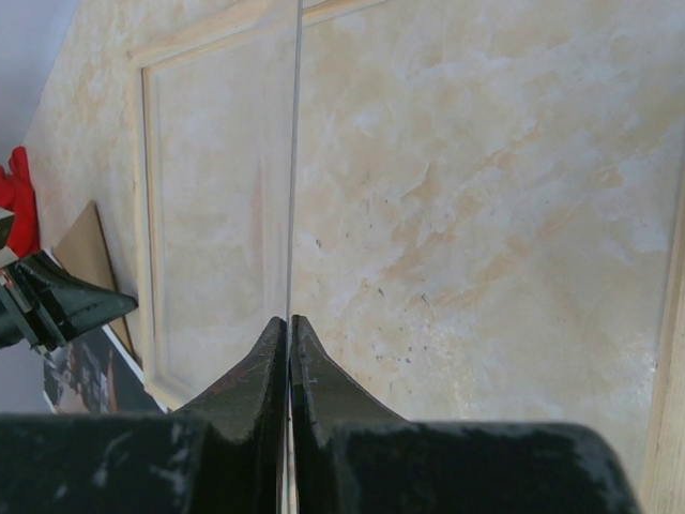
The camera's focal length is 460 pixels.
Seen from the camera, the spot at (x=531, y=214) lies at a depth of 8.6 in.
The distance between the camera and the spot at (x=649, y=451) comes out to 7.8 in.
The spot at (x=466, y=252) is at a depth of 9.4 in.
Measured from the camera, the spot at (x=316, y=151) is 11.8 in away.
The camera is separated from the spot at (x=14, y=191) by 27.7 in.
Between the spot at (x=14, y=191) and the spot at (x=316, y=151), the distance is 25.9 in.
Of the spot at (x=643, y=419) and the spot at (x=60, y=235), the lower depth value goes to the spot at (x=643, y=419).
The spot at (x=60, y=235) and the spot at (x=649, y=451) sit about 28.3 in from each other.
